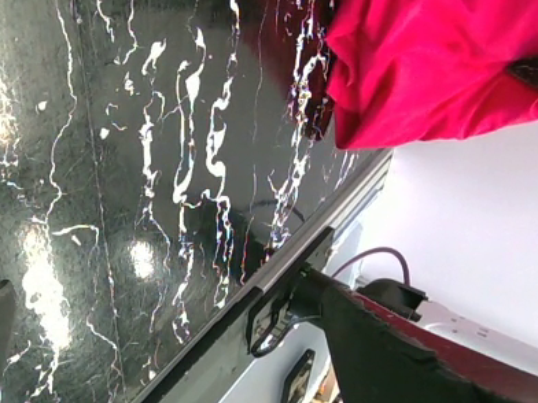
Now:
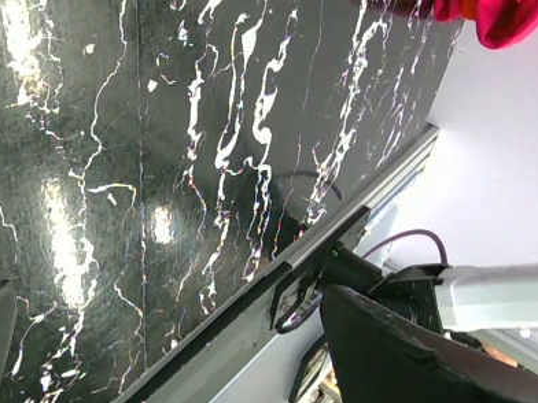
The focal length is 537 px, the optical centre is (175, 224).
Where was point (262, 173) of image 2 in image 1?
[221, 204]
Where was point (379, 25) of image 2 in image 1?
[318, 59]
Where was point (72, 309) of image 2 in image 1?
[46, 347]
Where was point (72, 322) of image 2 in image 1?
[47, 360]
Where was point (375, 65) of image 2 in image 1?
[319, 95]
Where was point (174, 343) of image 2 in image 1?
[153, 374]
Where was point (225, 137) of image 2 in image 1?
[180, 174]
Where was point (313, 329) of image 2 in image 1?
[293, 350]
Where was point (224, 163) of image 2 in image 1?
[182, 198]
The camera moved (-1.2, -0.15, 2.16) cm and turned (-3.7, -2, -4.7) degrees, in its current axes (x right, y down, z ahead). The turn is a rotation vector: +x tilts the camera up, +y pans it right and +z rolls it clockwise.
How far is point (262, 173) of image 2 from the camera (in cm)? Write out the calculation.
Match in image 1: (221, 204)
Lens distortion: small
Without the rotation = (221, 204) rotated by (3.7, 2, 4.7) degrees = (243, 174)
Shift in x = 243 − 262 = -19 px
Pixels from centre = 243 − 175 = 68 px
Depth = (focal length × move right − pixels from centre × move ahead) ÷ shift = (537 × (-1.2) − 68 × 2.16) ÷ (-19) = (-644.4 − 146.88) ÷ (-19) = -791.28 ÷ (-19) = 41.6 cm
